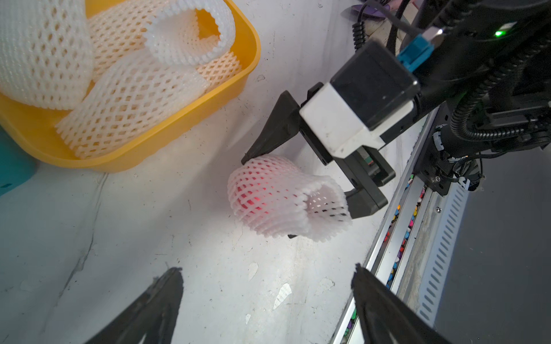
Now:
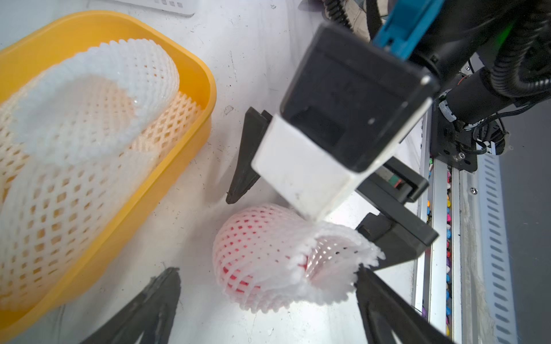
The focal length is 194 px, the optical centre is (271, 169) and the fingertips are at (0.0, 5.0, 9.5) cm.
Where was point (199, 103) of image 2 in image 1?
[241, 63]
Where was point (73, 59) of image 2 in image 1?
out of view
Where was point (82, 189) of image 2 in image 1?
[160, 86]
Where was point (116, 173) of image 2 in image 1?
[184, 84]
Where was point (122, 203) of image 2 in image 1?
[177, 109]
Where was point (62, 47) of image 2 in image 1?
out of view
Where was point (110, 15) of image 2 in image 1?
out of view
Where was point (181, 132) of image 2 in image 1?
[223, 80]
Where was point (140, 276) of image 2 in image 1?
[165, 176]
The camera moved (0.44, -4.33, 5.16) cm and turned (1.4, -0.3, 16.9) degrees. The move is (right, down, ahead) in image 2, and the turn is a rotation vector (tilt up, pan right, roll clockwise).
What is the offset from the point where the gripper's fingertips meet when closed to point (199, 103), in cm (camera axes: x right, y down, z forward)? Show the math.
Match in image 1: (241, 63)
Lens distortion: small, but non-square pixels can throw off triangulation
Depth ≈ 21.3 cm
Right of the camera ≈ -7.9 cm
Down from the camera ≈ -6.8 cm
From the fingertips = (right, down, depth) − fingertips = (-7.9, -6.8, 21.3) − (0.0, 5.0, 9.5) = (-7.9, -11.8, 11.8) cm
Between the fingers? no
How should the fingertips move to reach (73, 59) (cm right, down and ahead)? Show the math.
Match in image 1: out of view, so can't triangulate
Depth ≈ 8.3 cm
Right of the camera ≈ -8.5 cm
Down from the camera ≈ -4.5 cm
From the fingertips = (right, down, depth) − fingertips = (-8.5, -4.5, 8.3) − (0.0, 5.0, 9.5) = (-8.5, -9.5, -1.2) cm
Between the fingers? no
